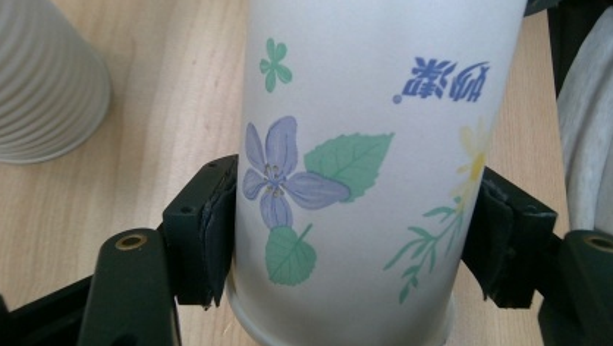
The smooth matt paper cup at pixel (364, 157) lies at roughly 5 cm from the camera.
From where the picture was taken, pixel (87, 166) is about 16 cm away.
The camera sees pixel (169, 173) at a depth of 16 cm.
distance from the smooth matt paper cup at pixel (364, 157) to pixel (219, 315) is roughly 13 cm
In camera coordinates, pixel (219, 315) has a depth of 15 cm.
